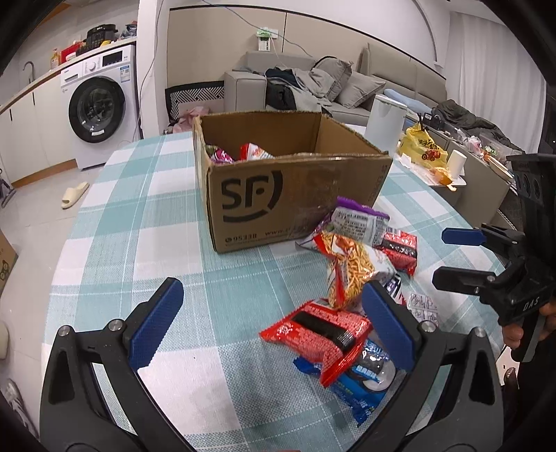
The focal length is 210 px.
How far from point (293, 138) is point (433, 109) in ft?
9.57

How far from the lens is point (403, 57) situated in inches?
82.94

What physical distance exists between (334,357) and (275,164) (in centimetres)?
17.5

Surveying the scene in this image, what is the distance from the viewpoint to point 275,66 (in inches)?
79.26

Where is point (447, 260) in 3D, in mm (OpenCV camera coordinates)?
(296, 73, 266)

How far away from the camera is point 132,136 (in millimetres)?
1444

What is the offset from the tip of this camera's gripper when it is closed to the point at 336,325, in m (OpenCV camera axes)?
(0.053, 0.053, 0.022)

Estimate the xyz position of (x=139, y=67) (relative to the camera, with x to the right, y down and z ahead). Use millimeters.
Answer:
(-1039, -1181, 1120)

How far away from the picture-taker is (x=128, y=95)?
119.7cm

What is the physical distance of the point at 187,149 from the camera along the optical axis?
1.627ft

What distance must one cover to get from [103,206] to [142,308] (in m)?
0.35

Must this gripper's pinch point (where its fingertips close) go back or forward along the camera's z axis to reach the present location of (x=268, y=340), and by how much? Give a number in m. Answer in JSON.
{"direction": "forward", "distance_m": 0.048}

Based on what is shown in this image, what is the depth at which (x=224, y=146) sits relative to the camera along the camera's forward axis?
1.157 feet

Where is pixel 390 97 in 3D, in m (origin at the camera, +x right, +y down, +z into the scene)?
(1.532, -1.563, 2.144)

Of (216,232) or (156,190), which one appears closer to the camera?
(216,232)

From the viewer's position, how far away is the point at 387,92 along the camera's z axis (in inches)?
84.90

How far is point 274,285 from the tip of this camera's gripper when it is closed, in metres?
0.11

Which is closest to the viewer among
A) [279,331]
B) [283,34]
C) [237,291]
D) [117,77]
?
[279,331]

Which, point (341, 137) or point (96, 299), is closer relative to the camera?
point (96, 299)

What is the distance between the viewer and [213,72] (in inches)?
80.24

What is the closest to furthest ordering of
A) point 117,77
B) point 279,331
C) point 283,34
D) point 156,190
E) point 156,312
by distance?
point 156,312 → point 279,331 → point 156,190 → point 117,77 → point 283,34

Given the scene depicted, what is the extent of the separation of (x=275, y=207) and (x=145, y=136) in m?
1.85

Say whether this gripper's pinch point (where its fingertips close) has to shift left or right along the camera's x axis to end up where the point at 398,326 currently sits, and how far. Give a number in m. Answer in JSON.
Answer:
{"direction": "right", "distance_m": 0.051}

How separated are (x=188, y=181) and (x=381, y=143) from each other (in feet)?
2.88

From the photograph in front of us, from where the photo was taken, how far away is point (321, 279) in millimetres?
247

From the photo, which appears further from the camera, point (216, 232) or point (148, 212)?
point (148, 212)

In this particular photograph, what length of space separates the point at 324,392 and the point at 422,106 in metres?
3.19
